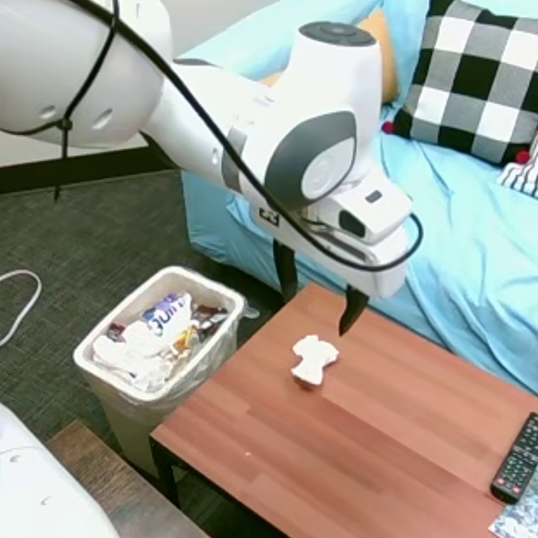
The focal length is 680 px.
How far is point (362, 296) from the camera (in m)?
0.77
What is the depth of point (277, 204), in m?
0.58
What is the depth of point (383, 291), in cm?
70.6
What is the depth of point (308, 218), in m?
0.71
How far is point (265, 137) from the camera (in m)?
0.55
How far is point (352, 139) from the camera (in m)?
0.58
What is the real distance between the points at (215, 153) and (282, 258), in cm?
25.2
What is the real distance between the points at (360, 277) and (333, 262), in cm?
3.8
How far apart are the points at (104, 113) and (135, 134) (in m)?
0.04
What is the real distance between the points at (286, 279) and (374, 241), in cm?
18.6
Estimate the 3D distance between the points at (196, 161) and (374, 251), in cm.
19.7
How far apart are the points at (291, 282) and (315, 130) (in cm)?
30.5
